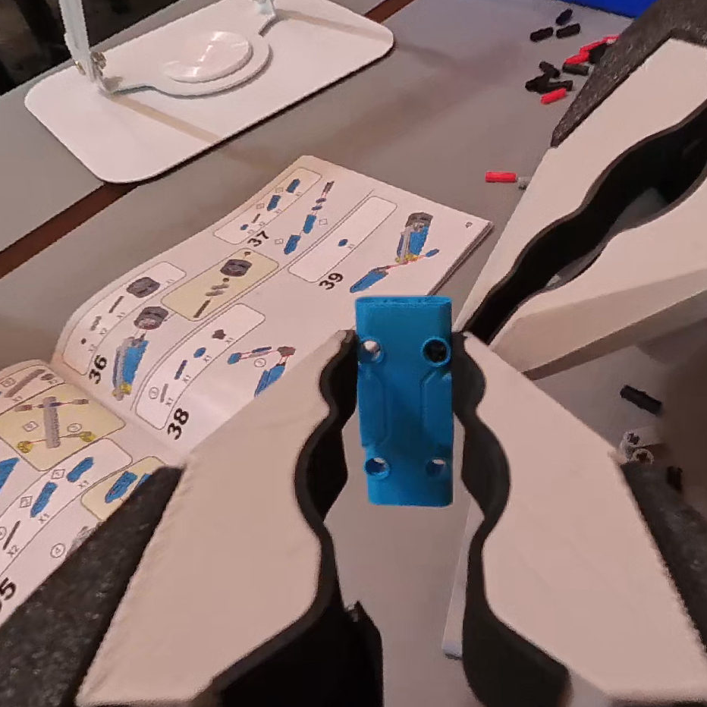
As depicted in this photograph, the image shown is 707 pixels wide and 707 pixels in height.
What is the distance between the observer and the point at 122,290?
0.993 feet

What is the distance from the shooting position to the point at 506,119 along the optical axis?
0.370m

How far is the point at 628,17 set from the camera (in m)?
0.423

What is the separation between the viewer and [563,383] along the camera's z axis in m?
0.246

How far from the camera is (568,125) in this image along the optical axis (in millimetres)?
163

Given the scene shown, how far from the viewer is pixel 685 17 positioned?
0.159 m
